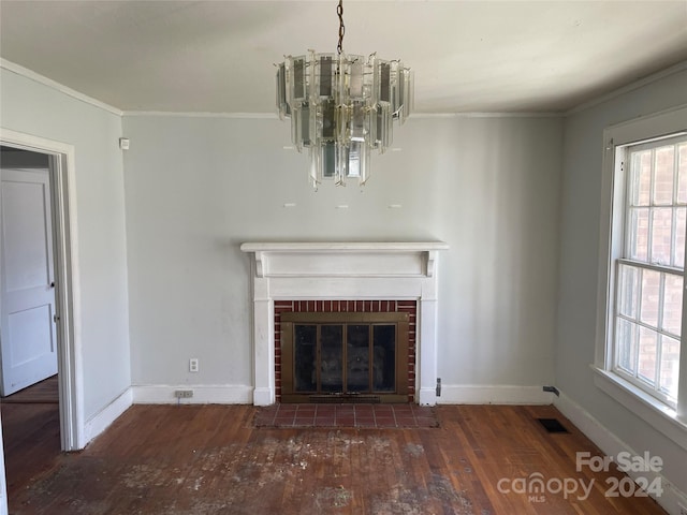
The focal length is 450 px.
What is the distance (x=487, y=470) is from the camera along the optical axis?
283cm

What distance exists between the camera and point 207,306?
3.76m

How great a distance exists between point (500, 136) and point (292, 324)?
2.28 meters

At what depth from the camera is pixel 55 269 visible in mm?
2959

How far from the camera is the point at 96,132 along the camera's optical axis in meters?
3.26

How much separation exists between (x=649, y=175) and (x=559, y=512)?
1.98 meters

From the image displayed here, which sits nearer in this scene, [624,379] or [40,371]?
[624,379]

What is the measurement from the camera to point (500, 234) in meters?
3.71

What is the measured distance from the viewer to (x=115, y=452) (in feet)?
10.0

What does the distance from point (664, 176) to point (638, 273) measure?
1.96 ft

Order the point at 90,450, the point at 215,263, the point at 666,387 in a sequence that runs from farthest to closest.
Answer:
1. the point at 215,263
2. the point at 90,450
3. the point at 666,387

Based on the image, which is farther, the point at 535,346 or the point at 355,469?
the point at 535,346

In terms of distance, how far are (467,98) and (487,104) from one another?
0.28 m

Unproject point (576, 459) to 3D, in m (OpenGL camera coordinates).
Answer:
(1.52, -1.32, -2.95)

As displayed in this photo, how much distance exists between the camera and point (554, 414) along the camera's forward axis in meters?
3.61

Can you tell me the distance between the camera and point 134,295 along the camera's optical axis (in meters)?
3.76

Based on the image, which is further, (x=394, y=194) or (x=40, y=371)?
(x=40, y=371)

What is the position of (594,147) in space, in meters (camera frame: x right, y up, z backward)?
(1.75, 0.77, -3.16)

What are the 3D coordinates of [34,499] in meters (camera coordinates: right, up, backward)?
(-1.73, -1.36, -2.55)

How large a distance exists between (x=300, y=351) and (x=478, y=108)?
240 cm

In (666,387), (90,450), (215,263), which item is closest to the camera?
(666,387)

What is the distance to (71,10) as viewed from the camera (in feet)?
5.77

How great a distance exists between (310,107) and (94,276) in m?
2.53
